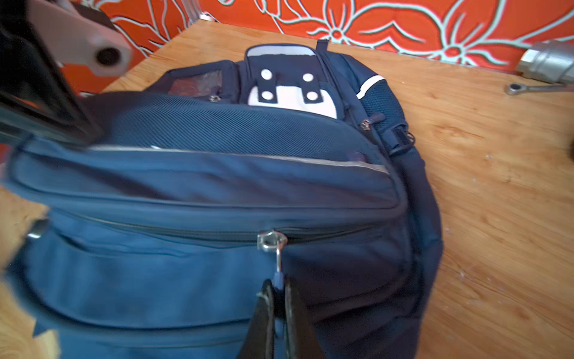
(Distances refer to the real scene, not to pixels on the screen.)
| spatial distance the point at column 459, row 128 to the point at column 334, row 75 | 19.4 cm. |
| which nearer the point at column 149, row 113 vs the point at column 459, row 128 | The point at column 149, row 113. |
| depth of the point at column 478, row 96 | 31.2 cm. |
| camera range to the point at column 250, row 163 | 12.7 cm. |
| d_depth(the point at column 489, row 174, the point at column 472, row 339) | 7.0 cm. |
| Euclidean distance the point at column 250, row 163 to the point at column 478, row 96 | 39.0 cm. |
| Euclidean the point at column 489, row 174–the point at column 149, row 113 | 36.8 cm. |
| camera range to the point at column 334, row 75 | 28.9 cm. |
